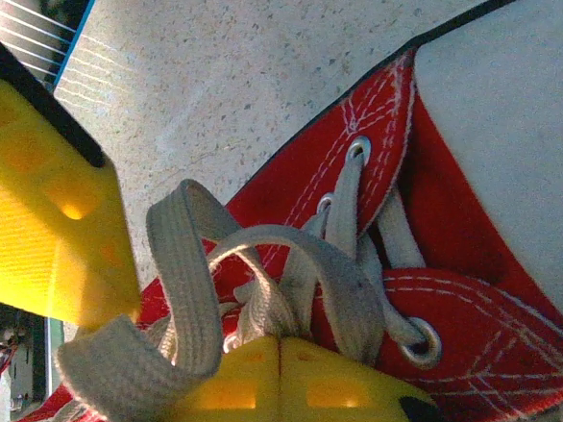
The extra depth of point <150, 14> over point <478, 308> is 221 mm.
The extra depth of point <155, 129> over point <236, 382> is 175 mm.
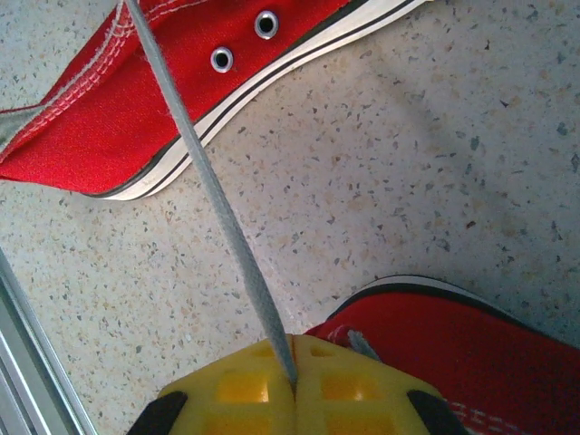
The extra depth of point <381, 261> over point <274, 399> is 82 mm.
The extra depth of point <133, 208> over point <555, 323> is 70 mm.
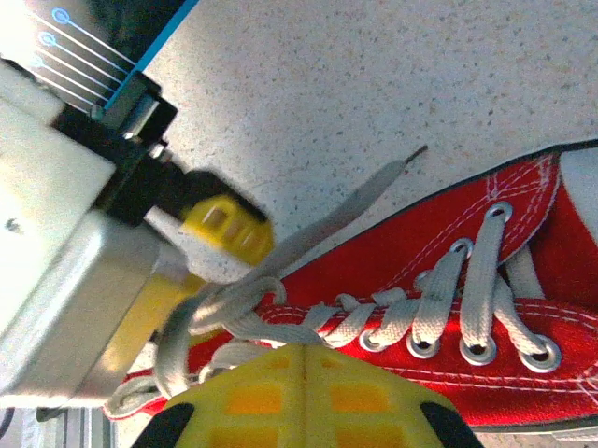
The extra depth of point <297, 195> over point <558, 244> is 124 mm.
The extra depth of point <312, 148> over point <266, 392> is 161 mm.
